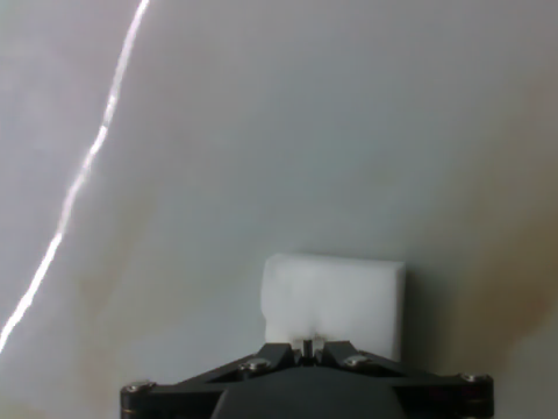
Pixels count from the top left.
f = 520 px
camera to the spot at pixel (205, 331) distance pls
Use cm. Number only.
29.0

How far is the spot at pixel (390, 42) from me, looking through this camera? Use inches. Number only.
10.2

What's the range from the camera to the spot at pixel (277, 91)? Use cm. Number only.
27.4

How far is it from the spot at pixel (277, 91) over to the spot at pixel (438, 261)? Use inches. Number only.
4.7

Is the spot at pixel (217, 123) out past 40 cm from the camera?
no

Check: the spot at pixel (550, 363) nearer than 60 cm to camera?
yes

